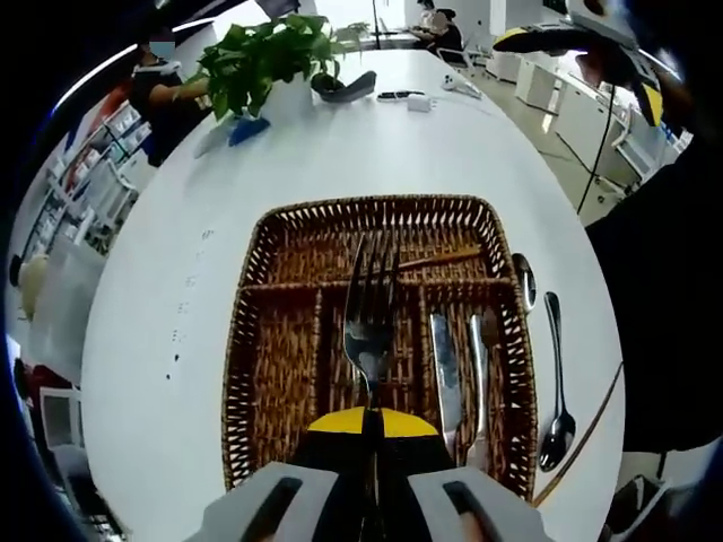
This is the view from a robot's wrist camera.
<question>I need to know which is nearer the camera, the point at (346, 218) or the point at (197, 217).
(a) the point at (346, 218)
(b) the point at (197, 217)</question>
<answer>a</answer>
<question>Compute the depth of the point at (257, 409) in camera coordinates.
(a) 95 mm
(b) 193 mm</question>
<answer>b</answer>
<question>what is distance between the point at (266, 317) and the point at (488, 235)
(a) 246 mm
(b) 154 mm
(c) 96 mm</question>
<answer>a</answer>
<question>Tell which is farther away: the point at (488, 235) or the point at (412, 401).
(a) the point at (488, 235)
(b) the point at (412, 401)</question>
<answer>a</answer>
<question>Work out how far the point at (266, 317) is from the camera's viewpoint.
(a) 110 mm
(b) 228 mm</question>
<answer>b</answer>
<question>how far away is the point at (302, 325) from the camera in this shot
(a) 429 mm
(b) 116 mm
(c) 223 mm</question>
<answer>c</answer>
